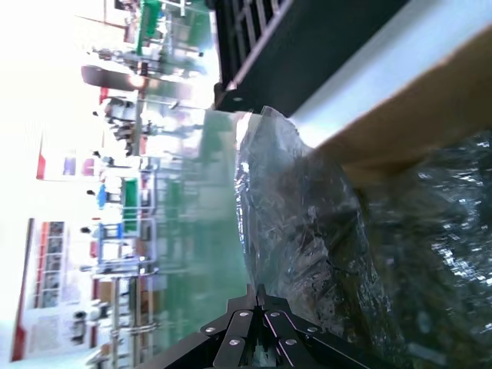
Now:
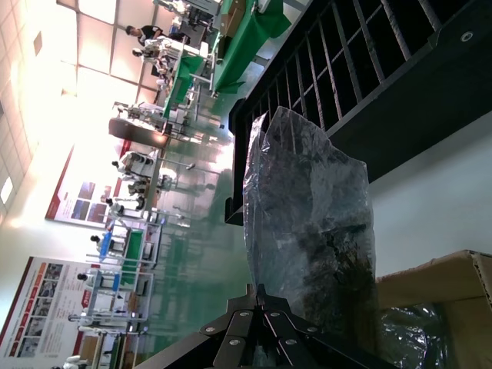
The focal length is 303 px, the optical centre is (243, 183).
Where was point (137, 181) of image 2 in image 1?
[121, 126]
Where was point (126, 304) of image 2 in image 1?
[133, 249]
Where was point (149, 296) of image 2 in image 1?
[154, 240]
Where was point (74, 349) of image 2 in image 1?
[93, 294]
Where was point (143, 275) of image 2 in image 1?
[145, 221]
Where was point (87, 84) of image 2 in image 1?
[45, 27]
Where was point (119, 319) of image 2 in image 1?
[129, 264]
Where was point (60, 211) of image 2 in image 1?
[49, 170]
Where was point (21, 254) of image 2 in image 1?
[20, 216]
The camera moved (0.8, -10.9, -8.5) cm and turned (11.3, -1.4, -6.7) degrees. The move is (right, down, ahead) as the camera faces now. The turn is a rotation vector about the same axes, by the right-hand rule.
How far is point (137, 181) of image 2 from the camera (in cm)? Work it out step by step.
In image 1: (121, 126)
Lens distortion: small
Corrected for the turn = (121, 126) rotated by (-11.3, 1.4, 6.7) degrees = (136, 174)
Shift in y = 174 - 181 = -7 px, too small to triangulate
Estimated depth ≈ 540.5 cm
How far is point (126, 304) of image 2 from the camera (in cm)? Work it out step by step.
In image 1: (133, 249)
Lens distortion: small
Corrected for the turn = (133, 249) rotated by (-11.3, 1.4, 6.7) degrees = (124, 300)
Shift in y = 300 - 304 = -4 px, too small to triangulate
Estimated depth ≈ 619.3 cm
